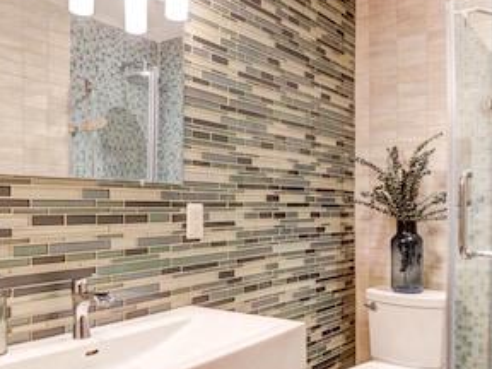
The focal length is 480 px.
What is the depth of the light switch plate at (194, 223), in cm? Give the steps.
Endpoints: (194, 202), (194, 240)
Real size: about 14.0 cm
Size in the image = 240 - 202 = 38 px
Distance from the camera = focal length * real size / size in the image = 480 * 14.0 / 38 = 176.8 cm
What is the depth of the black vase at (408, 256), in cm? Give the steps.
Endpoints: (407, 220), (407, 293)
Real size: about 37.1 cm
Size in the image = 293 - 220 = 73 px
Distance from the camera = focal length * real size / size in the image = 480 * 37.1 / 73 = 243.9 cm
